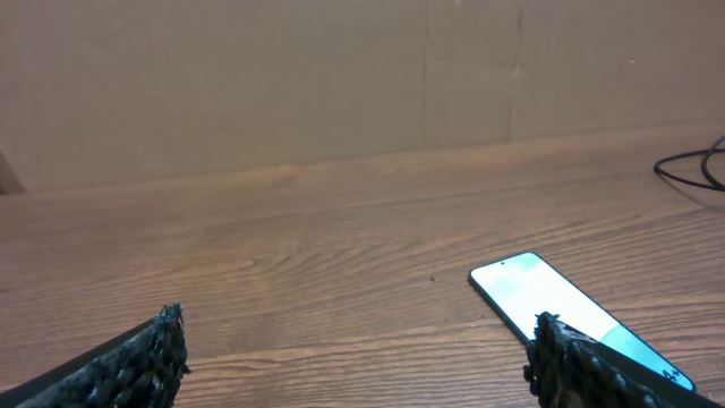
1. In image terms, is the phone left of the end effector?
No
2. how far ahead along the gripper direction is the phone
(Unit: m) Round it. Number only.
0.19
